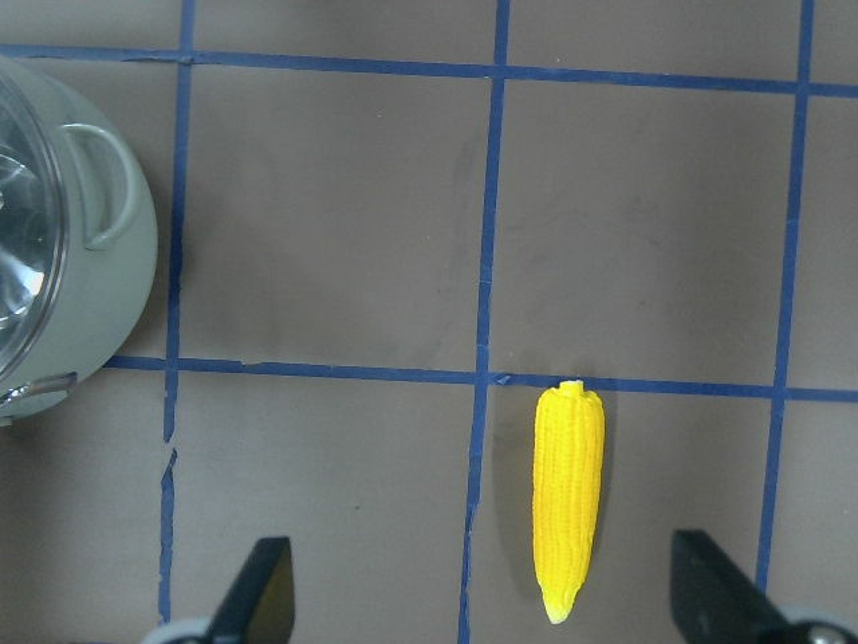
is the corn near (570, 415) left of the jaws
No
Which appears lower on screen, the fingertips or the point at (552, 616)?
The point at (552, 616)
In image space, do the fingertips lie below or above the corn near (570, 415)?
Below
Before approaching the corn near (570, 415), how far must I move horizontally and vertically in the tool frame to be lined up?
Right by 3.4 inches; down by 1.5 inches
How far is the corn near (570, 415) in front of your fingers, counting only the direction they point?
11.3 inches
